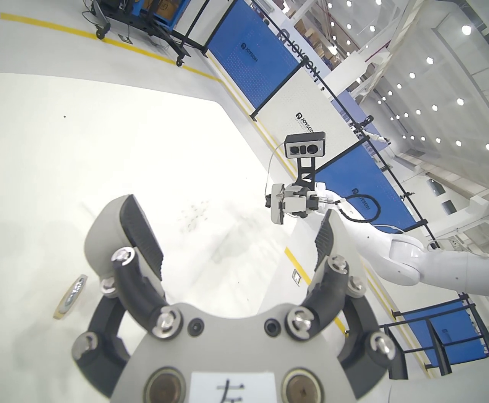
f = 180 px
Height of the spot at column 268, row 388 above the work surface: 24.6 centimetres
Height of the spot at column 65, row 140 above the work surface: 0.0 centimetres
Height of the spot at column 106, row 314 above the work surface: 19.1 centimetres
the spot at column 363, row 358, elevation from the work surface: 26.2 centimetres
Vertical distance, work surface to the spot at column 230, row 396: 24.0 centimetres
